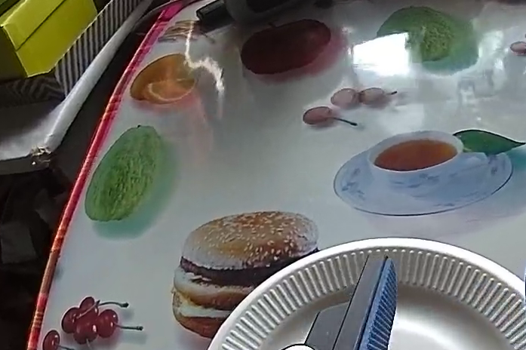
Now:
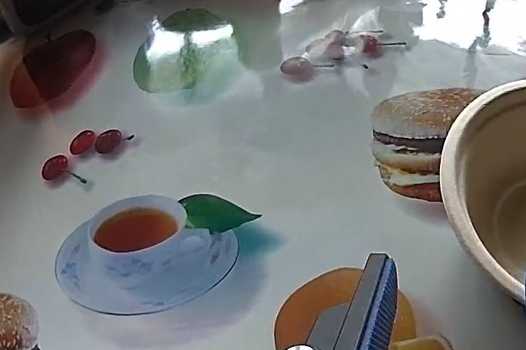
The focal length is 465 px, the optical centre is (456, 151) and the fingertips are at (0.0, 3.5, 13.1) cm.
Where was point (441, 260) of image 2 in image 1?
out of view
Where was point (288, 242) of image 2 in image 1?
out of view
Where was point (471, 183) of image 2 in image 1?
out of view
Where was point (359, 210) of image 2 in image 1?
out of view
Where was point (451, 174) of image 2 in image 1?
out of view
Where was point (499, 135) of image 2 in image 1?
out of view
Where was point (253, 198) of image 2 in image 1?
[515, 132]
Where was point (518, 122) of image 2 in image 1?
out of view
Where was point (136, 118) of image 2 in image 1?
[393, 80]
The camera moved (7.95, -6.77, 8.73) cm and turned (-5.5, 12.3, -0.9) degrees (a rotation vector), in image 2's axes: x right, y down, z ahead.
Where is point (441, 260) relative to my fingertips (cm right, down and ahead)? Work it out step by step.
Same point in image 1: out of view, so can't triangulate
Estimated depth ≈ 22.6 cm
Right of the camera = (x - centre x) · depth / focal length = (441 - 456) · 22.6 / 465 = -0.7 cm
Down from the camera = (y - centre y) · depth / focal length = (260 - 151) · 22.6 / 465 = 5.3 cm
From the fingertips = (right, down, depth) - fingertips = (-0.7, 5.3, 22.6) - (0.0, 3.5, 13.1) = (-0.7, 1.8, 9.5) cm
Would the fingertips close on that exact spot? no
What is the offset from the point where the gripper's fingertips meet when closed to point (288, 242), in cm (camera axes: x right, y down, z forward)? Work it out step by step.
Same point in image 1: out of view, so can't triangulate
Estimated depth ≈ 21.5 cm
Right of the camera ≈ -8.3 cm
Down from the camera ≈ 4.5 cm
From the fingertips = (right, down, depth) - fingertips = (-8.3, 4.5, 21.5) - (0.0, 3.5, 13.1) = (-8.3, 1.0, 8.4) cm
Would the fingertips close on that exact spot? no
